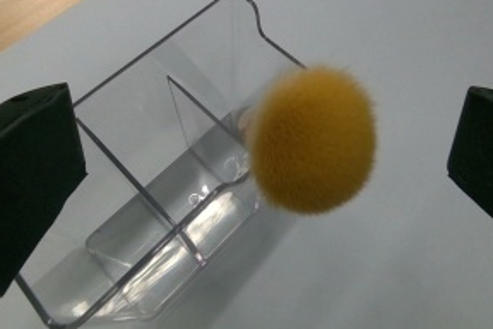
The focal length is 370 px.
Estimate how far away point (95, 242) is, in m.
0.210
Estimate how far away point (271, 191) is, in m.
0.079
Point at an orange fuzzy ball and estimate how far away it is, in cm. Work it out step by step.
Position in the image: (312, 131)
Edges: (249, 148), (373, 133)
Span in the image = √((373 − 249)² + (148 − 133)²) = 125 px
Actual span ≈ 2.6 cm
Distance from the camera = focal length × actual span ÷ span in the image = 370 × 2.6 ÷ 125 = 7.7 cm
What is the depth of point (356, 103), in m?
0.074
